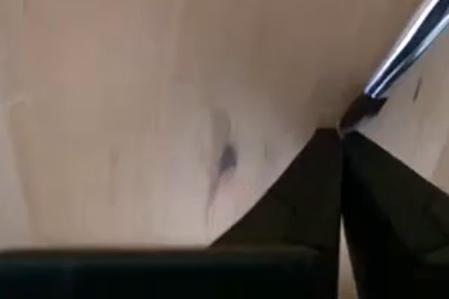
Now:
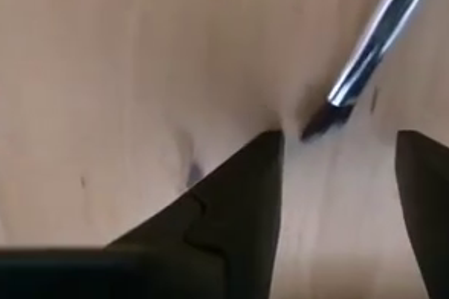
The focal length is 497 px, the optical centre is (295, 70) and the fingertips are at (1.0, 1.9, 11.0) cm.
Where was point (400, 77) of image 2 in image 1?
[446, 67]
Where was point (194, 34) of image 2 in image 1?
[238, 12]
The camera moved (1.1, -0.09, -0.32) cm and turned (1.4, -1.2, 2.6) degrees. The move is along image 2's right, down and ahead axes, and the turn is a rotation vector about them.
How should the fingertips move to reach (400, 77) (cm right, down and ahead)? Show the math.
Match in image 1: (446, 67)
Lens distortion: small
Corrected for the turn = (446, 67) rotated by (-1.4, 1.2, -2.6) degrees = (457, 72)
Shift in x = 457 - 400 = 57 px
Pixels from centre = 457 - 295 = 162 px
Depth = (focal length * move right - pixels from centre * move ahead) / shift = (497 * 1.1 - 162 * (-0.32)) / 57 = (546.7 - (-51.84)) / 57 = 598.54 / 57 = 10.5 cm
Right of the camera = (x - centre x) * depth / focal length = (400 - 295) * 10.5 / 497 = 2.2 cm
Down from the camera = (y - centre y) * depth / focal length = (77 - 70) * 10.5 / 497 = 0.1 cm
Offset = (right, down, depth) - fingertips = (2.2, 0.1, 10.5) - (1.0, 1.9, 11.0) = (1.2, -1.8, -0.5) cm
Would the fingertips close on that exact spot? maybe
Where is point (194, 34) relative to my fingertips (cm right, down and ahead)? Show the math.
Match in image 1: (238, 12)
Lens distortion: small
Corrected for the turn = (238, 12) rotated by (-1.4, 1.2, -2.6) degrees = (246, 27)
Shift in x = 246 - 194 = 52 px
Pixels from centre = 246 - 295 = -49 px
Depth = (focal length * move right - pixels from centre * move ahead) / shift = (497 * 1.1 - (-49) * (-0.32)) / 52 = (546.7 - 15.68) / 52 = 531.02 / 52 = 10.2 cm
Right of the camera = (x - centre x) * depth / focal length = (194 - 295) * 10.2 / 497 = -2.1 cm
Down from the camera = (y - centre y) * depth / focal length = (34 - 70) * 10.2 / 497 = -0.7 cm
Offset = (right, down, depth) - fingertips = (-2.1, -0.7, 10.2) - (1.0, 1.9, 11.0) = (-3.1, -2.6, -0.8) cm
Would the fingertips close on that exact spot? no
